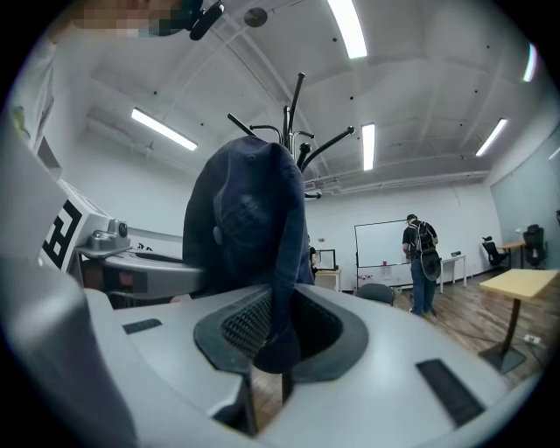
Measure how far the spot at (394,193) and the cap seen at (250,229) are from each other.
Straight line: 4.21 m.
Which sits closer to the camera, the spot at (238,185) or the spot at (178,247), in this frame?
Going with the spot at (238,185).
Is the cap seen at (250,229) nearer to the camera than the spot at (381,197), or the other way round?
The cap seen at (250,229), I think.
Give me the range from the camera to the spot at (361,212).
Roughly 3.28 m from the viewpoint.
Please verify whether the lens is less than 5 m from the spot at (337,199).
Yep
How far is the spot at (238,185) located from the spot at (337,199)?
Just about 3.97 m.
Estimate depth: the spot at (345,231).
That's 3.41 m.
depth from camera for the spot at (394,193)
About 2.90 m from the camera.
